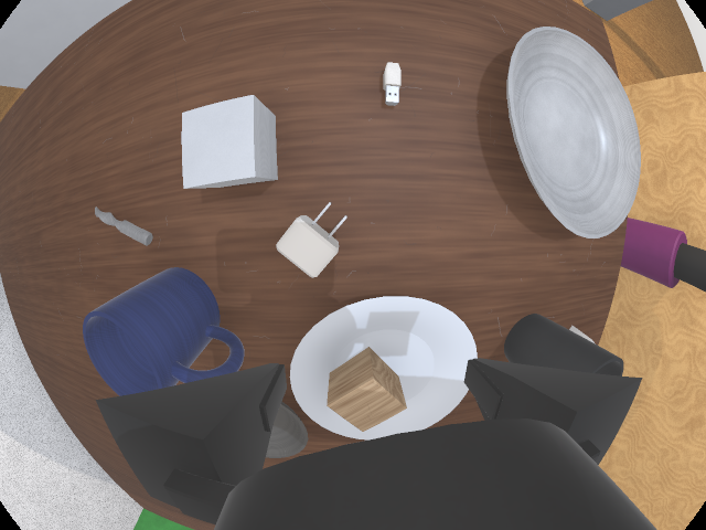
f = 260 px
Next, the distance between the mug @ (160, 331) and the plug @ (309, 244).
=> Best guess: 10.4 centimeters.
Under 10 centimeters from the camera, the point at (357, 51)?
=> No.
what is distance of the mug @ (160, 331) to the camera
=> Around 12.0 centimeters.
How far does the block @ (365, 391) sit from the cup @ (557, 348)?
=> Roughly 14.1 centimeters in a straight line.
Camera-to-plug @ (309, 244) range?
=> Around 15.2 centimeters.
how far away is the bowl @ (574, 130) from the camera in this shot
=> Around 15.0 centimeters.
